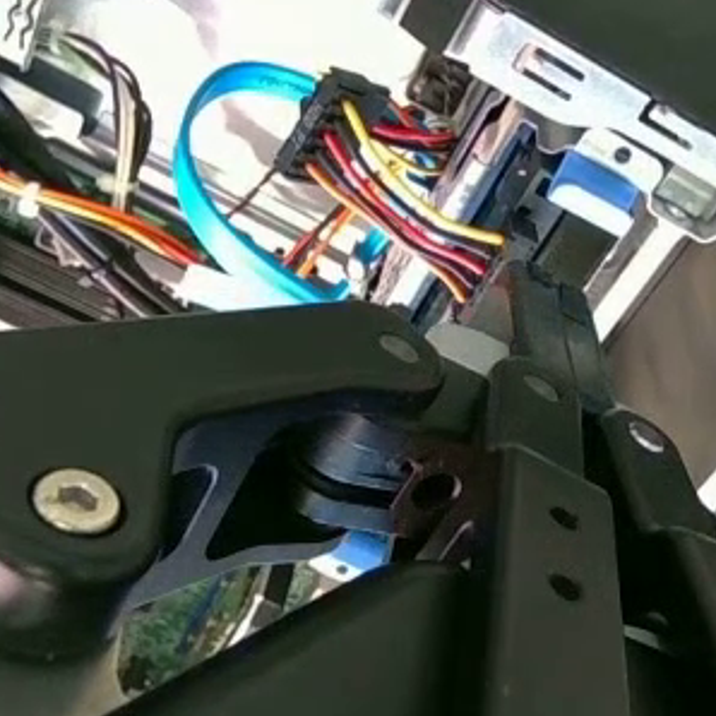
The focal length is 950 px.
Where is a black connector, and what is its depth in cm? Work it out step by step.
Pixel: (339, 87)
Endpoints: (278, 172), (368, 82)
Apparent size = sqrt((368 - 278)^2 + (172 - 82)^2) = 127 px
Real size: about 2.6 cm
Depth = focal length * real size / apparent size = 950 * 2.6 / 127 = 19.4 cm
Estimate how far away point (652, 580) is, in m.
0.10
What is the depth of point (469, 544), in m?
0.10
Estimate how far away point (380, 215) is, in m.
0.19
